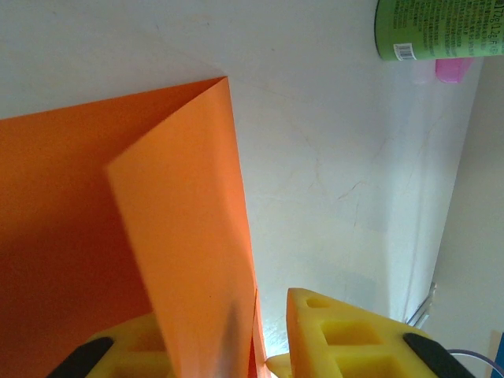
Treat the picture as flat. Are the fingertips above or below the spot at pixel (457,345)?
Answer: above
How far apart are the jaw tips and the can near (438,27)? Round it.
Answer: 0.19 metres
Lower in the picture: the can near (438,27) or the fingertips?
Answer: the fingertips
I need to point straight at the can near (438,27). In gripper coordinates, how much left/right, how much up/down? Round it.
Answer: right: 0.11 metres / up: 0.08 metres
